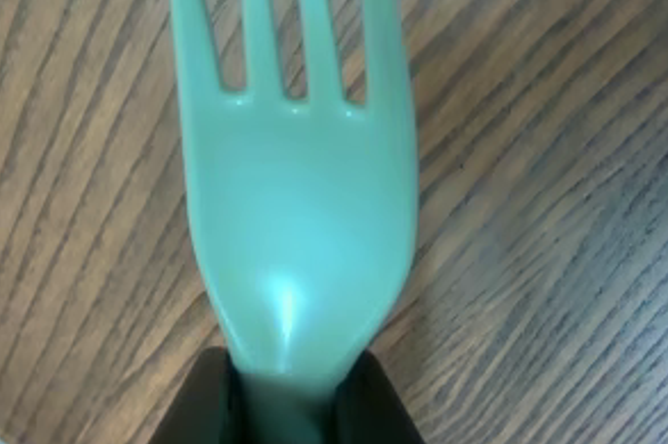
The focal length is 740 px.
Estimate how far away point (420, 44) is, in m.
0.18
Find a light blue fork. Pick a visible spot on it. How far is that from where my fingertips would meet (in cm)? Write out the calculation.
Where the fingertips would meet: at (283, 395), depth ≈ 9.5 cm
Light blue fork: at (299, 162), depth ≈ 8.5 cm
Forward = object depth - fingertip depth = 8.5 - 9.5 = -1.0 cm
Right of the fingertips ≈ 0.2 cm
Down from the fingertips ≈ -3.0 cm
Total distance = √(forward² + right² + down²) = √((-1.0)² + 0.2² + (-3.0)²) = 3.2 cm
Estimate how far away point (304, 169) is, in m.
0.09
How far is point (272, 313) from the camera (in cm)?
8.2
